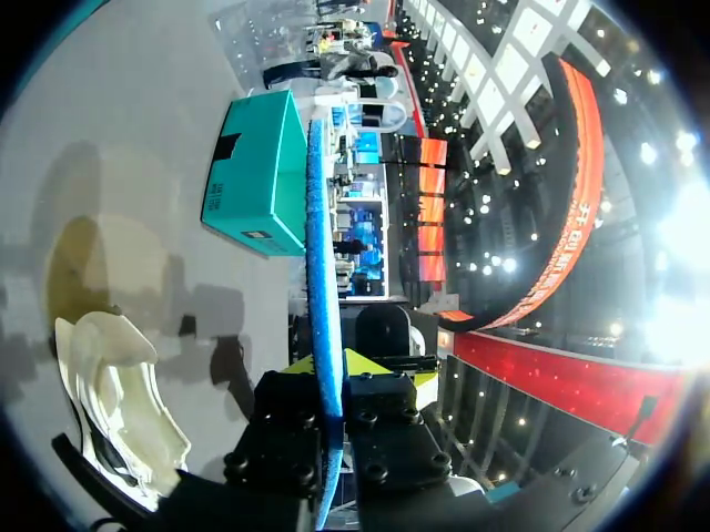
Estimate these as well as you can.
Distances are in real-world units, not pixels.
Point 443,303 is how far from point 253,284? -> approx. 6.949 m
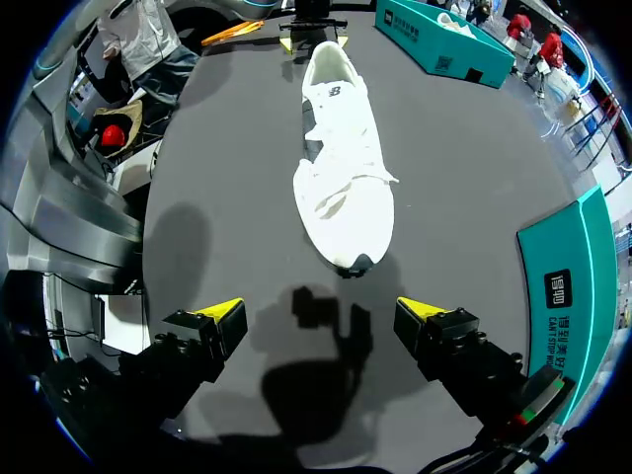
Point 500,235 is how far from point 434,140? -> approx. 0.186 m
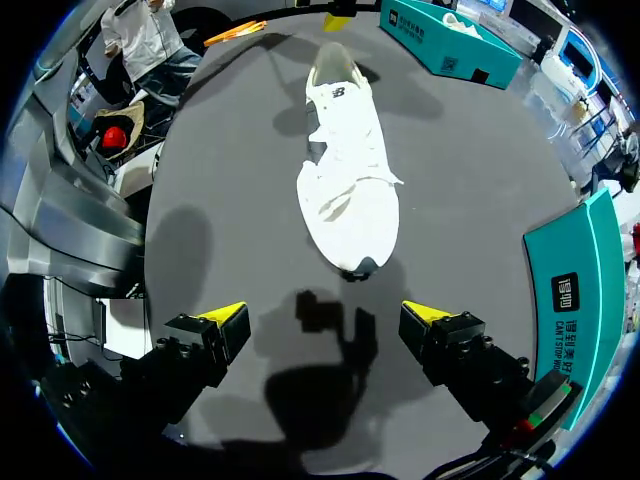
Point 241,393 is how far from point 148,292? -> approx. 0.208 m
